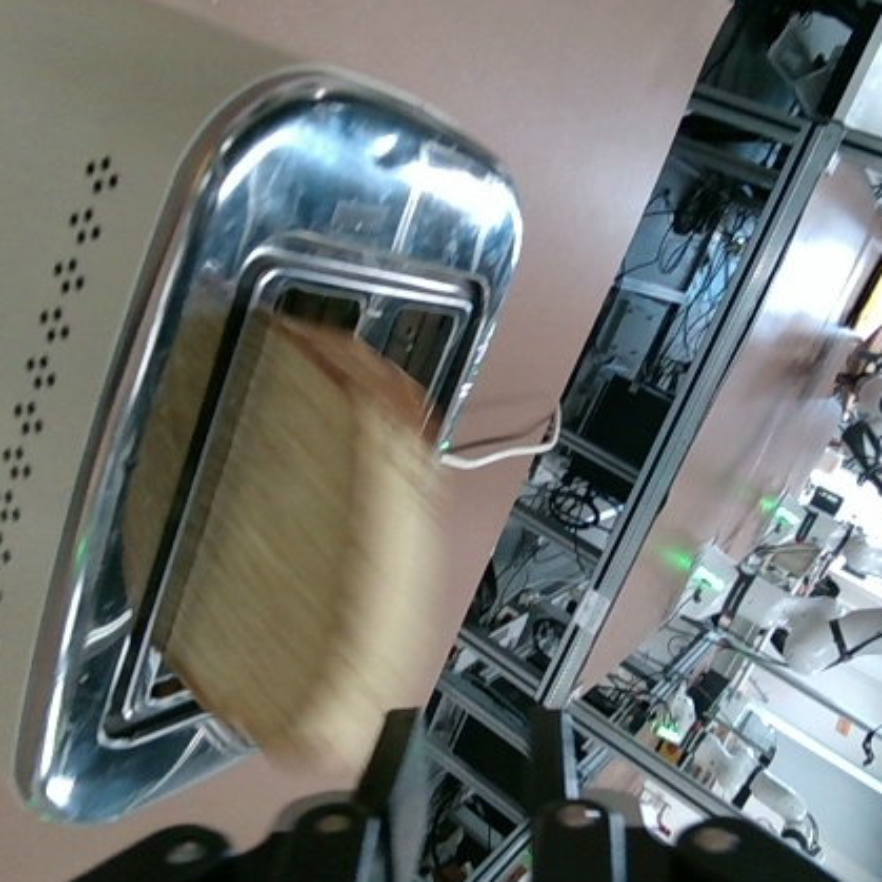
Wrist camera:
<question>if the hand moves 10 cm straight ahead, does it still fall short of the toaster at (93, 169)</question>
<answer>no</answer>
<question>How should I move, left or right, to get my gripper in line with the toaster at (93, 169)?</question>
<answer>Going by the photo, left.</answer>
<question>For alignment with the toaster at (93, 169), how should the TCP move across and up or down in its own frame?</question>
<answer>Go 9.4 cm to the left and 12.4 cm up.</answer>
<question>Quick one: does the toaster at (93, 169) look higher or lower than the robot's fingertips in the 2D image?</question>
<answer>The toaster at (93, 169) is higher in the 2D image.</answer>
